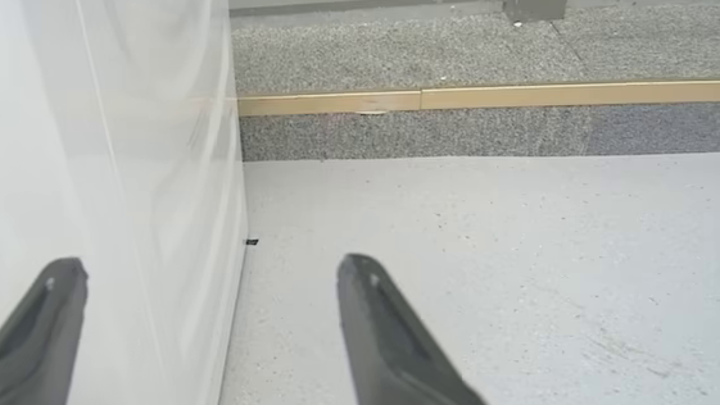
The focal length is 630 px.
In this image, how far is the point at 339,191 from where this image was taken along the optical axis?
93.5cm

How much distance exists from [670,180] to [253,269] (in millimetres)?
589

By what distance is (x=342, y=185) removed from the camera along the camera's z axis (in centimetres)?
94.6

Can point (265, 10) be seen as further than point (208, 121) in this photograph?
Yes

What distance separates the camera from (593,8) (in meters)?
1.17

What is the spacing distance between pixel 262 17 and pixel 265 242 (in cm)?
50.8

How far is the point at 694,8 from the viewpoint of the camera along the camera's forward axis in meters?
1.16

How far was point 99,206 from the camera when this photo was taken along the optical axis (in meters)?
0.28

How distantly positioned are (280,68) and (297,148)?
0.13 meters

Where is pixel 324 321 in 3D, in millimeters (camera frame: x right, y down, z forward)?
(-42, 134, 730)

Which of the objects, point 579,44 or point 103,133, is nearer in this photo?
point 103,133

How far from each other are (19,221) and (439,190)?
0.73 metres

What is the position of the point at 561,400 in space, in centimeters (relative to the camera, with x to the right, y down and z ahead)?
(18.6, 18.9, 66.6)

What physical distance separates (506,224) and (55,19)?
2.376 feet

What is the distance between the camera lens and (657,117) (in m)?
0.99

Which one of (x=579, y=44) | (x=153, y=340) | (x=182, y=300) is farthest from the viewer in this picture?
(x=579, y=44)

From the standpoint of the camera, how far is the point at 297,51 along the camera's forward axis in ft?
3.45

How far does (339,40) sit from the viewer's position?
42.57 inches

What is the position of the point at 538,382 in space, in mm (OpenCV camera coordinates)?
(169, 177, 682)

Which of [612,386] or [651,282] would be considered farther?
[651,282]

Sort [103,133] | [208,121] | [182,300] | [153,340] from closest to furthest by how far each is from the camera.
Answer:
[103,133] → [153,340] → [182,300] → [208,121]

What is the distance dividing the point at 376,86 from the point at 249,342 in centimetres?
44.9

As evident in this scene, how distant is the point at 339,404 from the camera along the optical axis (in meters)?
0.64
